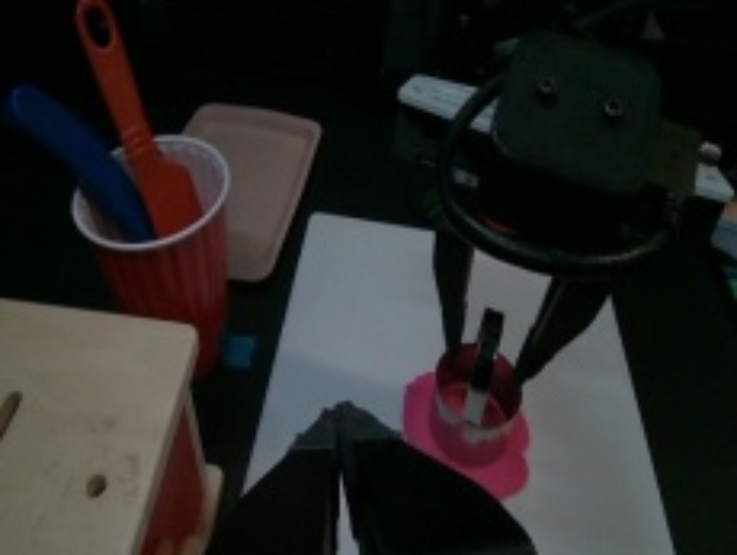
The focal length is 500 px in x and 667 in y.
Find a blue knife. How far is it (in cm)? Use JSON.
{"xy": [62, 136], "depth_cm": 28.6}
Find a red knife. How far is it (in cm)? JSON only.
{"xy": [116, 81], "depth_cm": 30.9}
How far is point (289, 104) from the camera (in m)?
0.59
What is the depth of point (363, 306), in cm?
41.1
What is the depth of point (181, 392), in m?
0.23
